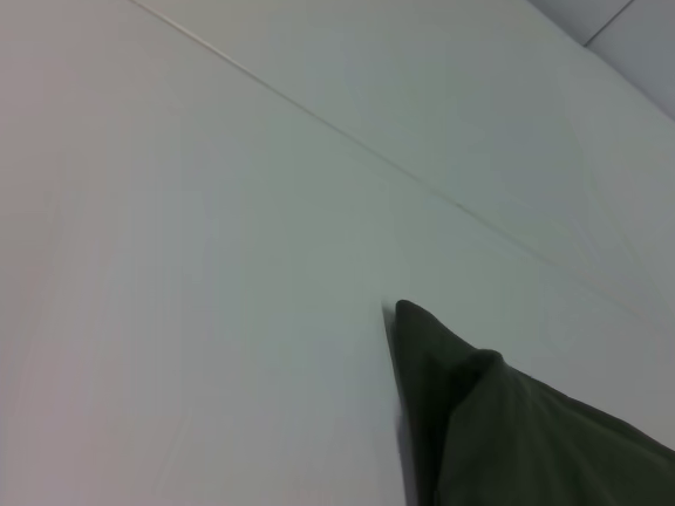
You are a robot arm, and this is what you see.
Question: How far into the scene is the shirt @ (554, 459), counting from the camera? [m] Digits only.
Answer: 0.275

Question: Tell me how much more distant the point at (524, 98) is than the point at (655, 395). [m] Digits only.
Answer: 0.211

Question: what's the gap in depth from the point at (539, 485) to the point at (423, 84)
[m] Digits only.
Answer: 0.211

Question: Is the point at (25, 247) at less than 0.3 metres from the camera?
Answer: yes

Question: What's the camera depth reading for the point at (227, 104)? [m] Digits only.
Answer: 0.299

